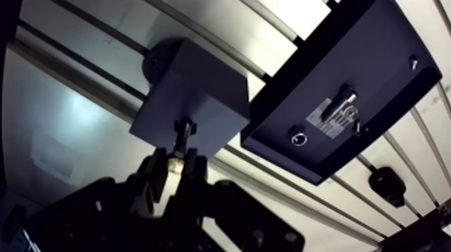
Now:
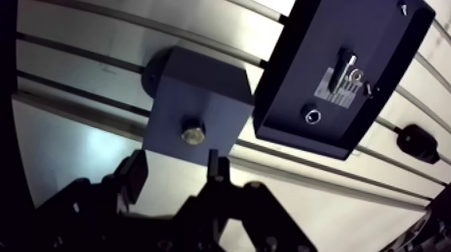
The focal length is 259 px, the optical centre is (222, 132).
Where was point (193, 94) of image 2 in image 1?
[195, 96]
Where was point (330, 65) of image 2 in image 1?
[329, 96]
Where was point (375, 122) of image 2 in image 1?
[355, 157]
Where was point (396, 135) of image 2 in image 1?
[370, 173]
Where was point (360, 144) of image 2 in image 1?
[335, 174]
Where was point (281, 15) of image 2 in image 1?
[297, 37]
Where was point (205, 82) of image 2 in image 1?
[209, 86]
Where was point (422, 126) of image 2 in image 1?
[396, 171]
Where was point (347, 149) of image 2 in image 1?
[322, 176]
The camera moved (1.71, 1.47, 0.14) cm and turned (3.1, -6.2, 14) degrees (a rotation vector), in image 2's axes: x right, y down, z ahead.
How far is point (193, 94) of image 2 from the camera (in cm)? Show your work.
In image 1: (195, 96)
Lens distortion: small
Corrected for the turn = (195, 96) rotated by (-3.1, 6.2, -14) degrees = (217, 114)
Disparity in x = 217 - 193 = 24 px
Pixels from centre = 217 - 222 = -5 px
Depth = (focal length * move right - pixels from centre * move ahead) / disparity = (259 * 1.71 - (-5) * 0.14) / 24 = (442.89 - (-0.7)) / 24 = 443.59 / 24 = 18.5 cm
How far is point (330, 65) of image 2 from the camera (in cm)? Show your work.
In image 1: (329, 96)
Lens distortion: too large to triangulate
Estimated depth: about 24.0 cm
